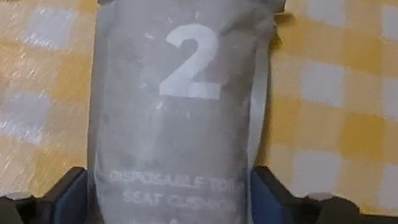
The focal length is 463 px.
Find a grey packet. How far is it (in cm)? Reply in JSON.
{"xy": [180, 104], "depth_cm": 14.1}
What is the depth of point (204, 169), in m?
0.134
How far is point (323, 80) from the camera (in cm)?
18.8
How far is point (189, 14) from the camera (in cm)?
15.2
